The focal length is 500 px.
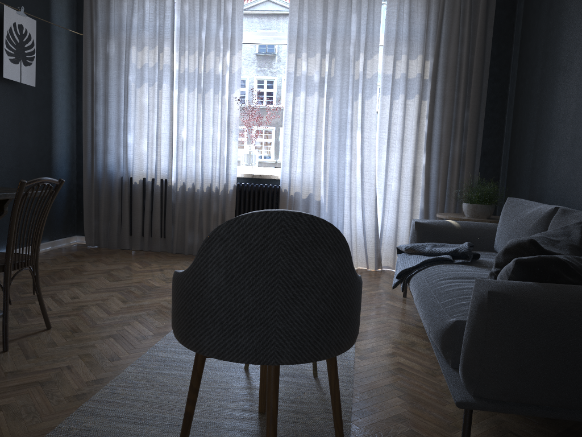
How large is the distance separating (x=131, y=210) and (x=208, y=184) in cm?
87

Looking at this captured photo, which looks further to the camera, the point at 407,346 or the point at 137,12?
the point at 137,12

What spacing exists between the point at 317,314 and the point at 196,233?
3671 millimetres

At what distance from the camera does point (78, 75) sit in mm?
5217

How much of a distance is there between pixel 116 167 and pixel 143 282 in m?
1.73

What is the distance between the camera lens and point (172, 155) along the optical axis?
16.3 feet

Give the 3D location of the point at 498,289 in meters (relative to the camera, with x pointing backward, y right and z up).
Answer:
(-1.54, 0.63, -0.19)

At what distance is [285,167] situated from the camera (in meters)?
4.83

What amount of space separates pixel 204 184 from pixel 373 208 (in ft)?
5.39

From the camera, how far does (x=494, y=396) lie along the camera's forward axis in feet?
5.17

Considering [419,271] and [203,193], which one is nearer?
[419,271]

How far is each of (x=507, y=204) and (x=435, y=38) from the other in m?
1.97

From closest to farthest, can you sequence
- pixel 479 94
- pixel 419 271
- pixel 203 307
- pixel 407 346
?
1. pixel 203 307
2. pixel 407 346
3. pixel 419 271
4. pixel 479 94

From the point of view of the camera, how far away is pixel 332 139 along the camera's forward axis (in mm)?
4711

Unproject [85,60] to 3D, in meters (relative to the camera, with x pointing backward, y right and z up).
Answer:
(-5.00, -2.04, 1.65)

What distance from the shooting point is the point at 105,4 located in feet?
16.1

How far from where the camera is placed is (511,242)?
1950mm

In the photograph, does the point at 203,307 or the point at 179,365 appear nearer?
the point at 203,307

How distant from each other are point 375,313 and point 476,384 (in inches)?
66.3

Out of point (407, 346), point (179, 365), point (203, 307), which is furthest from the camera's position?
point (407, 346)

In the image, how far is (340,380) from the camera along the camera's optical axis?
2.22m

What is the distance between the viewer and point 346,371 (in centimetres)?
233

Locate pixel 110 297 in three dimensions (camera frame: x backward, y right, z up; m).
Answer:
(-3.37, -1.21, -0.48)
